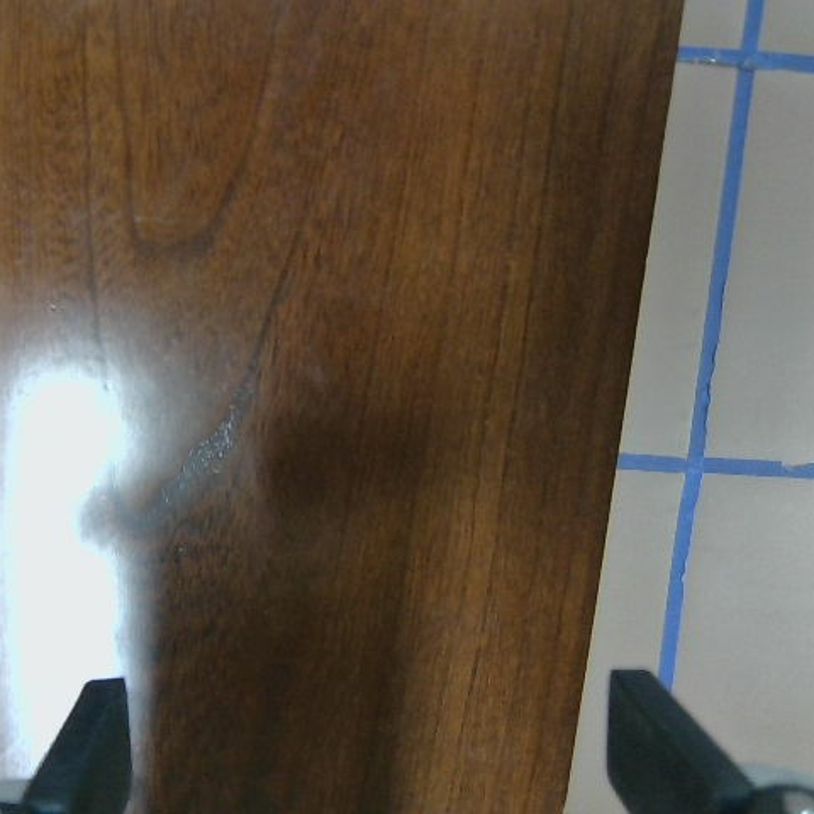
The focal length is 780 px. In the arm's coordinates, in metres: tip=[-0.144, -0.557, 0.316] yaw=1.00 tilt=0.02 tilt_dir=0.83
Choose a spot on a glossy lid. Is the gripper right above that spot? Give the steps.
Glossy lid: pixel (265, 390)
Spot straight below the gripper: (333, 549)
Gap right in the image ≈ -0.021 m
Gap up in the image ≈ 0.053 m
Image right, in the arm's axes = (cos(yaw), sin(yaw)) = (cos(1.00), sin(1.00)) = (0.540, 0.841)
Image up, in the arm's axes = (-sin(yaw), cos(yaw)) = (-0.841, 0.540)
Move = gap right × image right + gap up × image up = -0.021 × (0.540, 0.841) + 0.053 × (-0.841, 0.540) = (-0.056, 0.011) m
New position = tip + move = (-0.144, -0.557) + (-0.056, 0.011) = (-0.200, -0.546) m
Length of the move = √((-0.056)² + 0.011²) = 0.057 m
Lined up (within 0.02 m)? 0.057 ≥ 0.02, so no
